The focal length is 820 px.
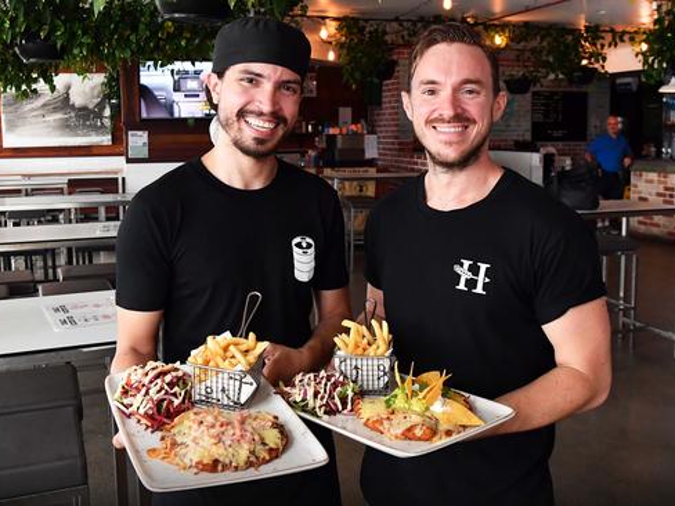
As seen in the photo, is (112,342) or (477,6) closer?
(112,342)

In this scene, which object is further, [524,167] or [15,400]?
[524,167]

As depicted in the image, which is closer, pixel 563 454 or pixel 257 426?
pixel 257 426

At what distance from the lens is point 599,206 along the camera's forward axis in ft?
19.6

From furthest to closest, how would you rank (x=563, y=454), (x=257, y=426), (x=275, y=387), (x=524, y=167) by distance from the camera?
(x=524, y=167)
(x=563, y=454)
(x=275, y=387)
(x=257, y=426)

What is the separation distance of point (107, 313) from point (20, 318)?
1.04 feet

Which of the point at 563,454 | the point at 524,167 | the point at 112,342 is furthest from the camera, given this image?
the point at 524,167

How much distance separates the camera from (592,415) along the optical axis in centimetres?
446

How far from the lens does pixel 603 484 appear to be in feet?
11.9

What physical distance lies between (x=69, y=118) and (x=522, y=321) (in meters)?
12.6

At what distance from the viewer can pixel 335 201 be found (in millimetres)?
2043

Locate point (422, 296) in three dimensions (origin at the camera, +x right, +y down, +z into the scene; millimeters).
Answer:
(185, 95, 1770)

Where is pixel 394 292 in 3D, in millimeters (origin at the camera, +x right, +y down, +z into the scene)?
(130, 89, 1841)

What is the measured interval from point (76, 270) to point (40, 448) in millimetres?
2771

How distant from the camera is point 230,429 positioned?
1451 millimetres

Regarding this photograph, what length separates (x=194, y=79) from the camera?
8.29 m

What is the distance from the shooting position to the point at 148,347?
1.87 m

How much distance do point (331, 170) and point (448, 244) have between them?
8.94 metres

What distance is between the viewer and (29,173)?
504 inches

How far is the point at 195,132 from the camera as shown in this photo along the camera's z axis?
8.54 m

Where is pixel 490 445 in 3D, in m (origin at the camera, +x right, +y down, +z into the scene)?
(0.32, 0.41, 1.73)

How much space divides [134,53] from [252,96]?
180 inches

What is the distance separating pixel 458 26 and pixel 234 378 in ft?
2.82
